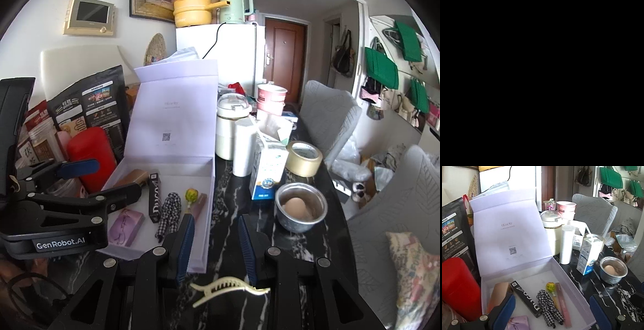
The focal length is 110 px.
**Question:** Under 44 centimeters from the camera, the open lilac box at (580, 296)? (yes/no)
**Answer:** yes

**Question:** What's the z-distance of the checked scrunchie at (548, 307) from the camera?
**Answer:** 23.1 centimeters

**Question:** Camera-to-black carton at (526, 299) range?
**Answer:** 24.7 centimeters

